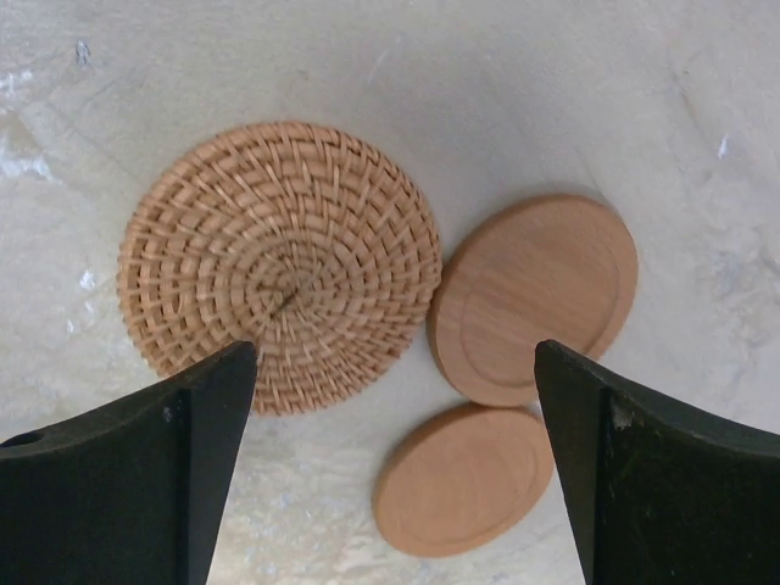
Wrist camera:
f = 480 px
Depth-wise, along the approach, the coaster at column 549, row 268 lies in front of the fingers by 39 millimetres.
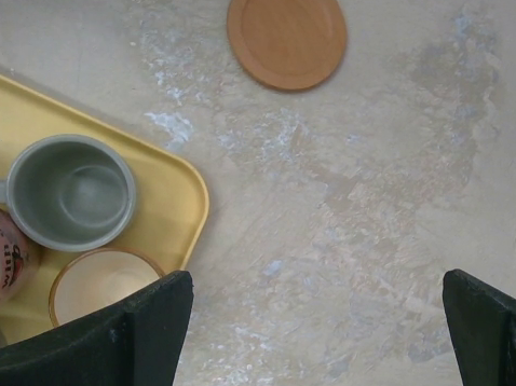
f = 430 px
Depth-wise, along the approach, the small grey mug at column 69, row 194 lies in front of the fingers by 112 millimetres.
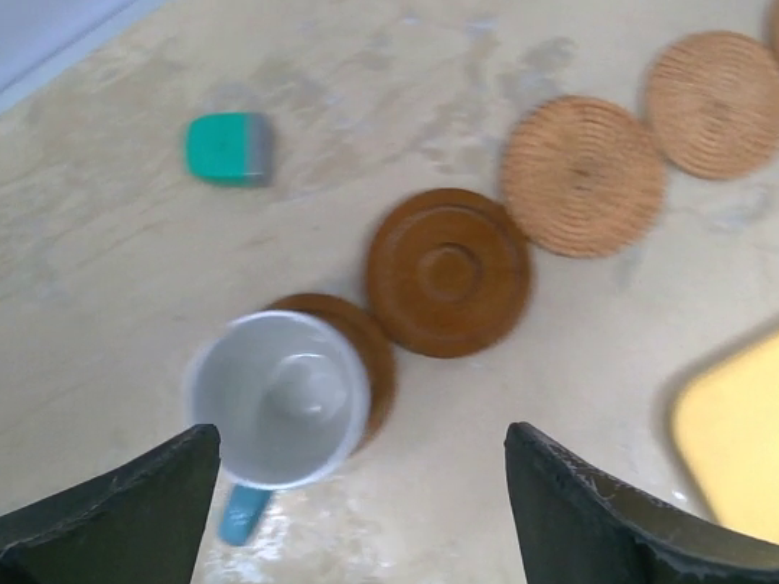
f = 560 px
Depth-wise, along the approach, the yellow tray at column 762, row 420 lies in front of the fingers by 122 millimetres.
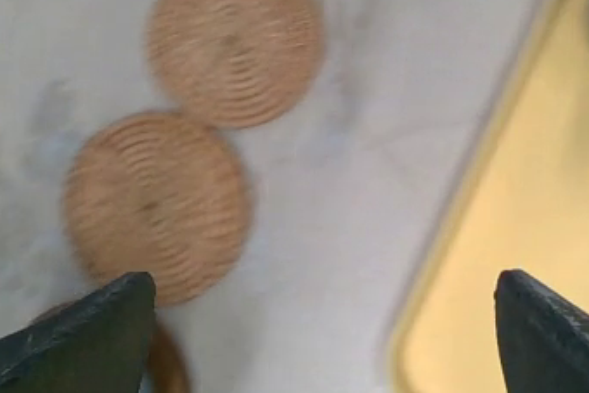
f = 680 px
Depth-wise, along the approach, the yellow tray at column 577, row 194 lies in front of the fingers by 142 millimetres.
